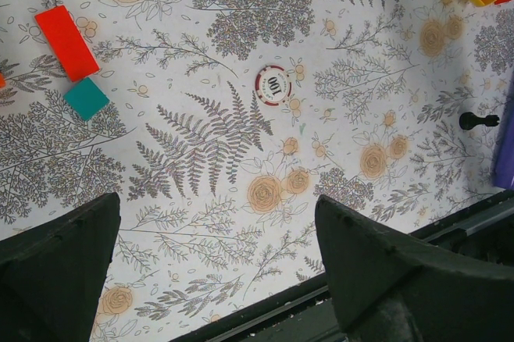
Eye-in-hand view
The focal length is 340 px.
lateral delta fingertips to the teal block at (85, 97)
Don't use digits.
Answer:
left ten centimetres
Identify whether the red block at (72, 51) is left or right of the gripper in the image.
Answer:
left
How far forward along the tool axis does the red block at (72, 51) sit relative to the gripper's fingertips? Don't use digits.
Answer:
fifteen centimetres
